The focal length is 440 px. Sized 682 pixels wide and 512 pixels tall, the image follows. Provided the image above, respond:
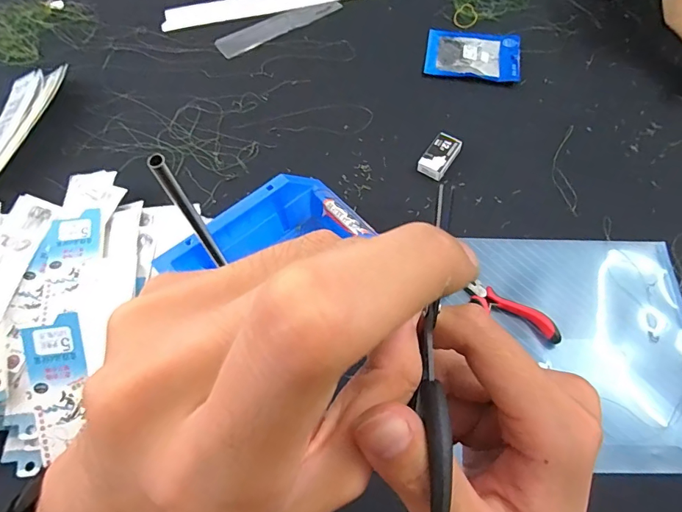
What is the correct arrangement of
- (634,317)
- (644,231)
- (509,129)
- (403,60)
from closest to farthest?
(634,317) → (644,231) → (509,129) → (403,60)

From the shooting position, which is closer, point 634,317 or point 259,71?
point 634,317

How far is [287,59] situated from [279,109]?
0.336ft

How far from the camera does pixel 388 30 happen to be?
2.226 feet

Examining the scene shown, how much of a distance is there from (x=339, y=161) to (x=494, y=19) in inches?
14.99

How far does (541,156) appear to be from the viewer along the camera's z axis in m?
0.545

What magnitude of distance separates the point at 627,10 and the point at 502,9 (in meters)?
0.217

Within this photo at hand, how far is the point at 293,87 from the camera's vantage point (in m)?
0.626

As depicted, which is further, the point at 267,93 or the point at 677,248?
the point at 267,93

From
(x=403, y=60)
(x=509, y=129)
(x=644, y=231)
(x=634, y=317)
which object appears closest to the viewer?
(x=634, y=317)

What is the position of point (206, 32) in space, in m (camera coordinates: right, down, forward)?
(-0.202, -0.343, 0.701)

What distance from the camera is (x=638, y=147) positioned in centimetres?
55.1

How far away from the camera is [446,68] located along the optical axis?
2.074ft

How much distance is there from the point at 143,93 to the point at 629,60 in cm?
70.7

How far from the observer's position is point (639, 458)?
0.380 m

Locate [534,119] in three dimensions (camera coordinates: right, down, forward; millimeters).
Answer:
(266, -187, 580)

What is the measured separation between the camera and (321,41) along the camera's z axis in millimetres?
669

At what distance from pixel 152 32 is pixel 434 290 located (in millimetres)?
776

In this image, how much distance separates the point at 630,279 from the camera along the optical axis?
456 mm

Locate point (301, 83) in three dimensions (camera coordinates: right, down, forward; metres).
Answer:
(-0.053, -0.243, 0.631)

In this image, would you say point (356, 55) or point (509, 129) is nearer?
point (509, 129)

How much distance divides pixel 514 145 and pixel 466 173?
0.278 feet

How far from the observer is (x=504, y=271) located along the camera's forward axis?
1.555 ft
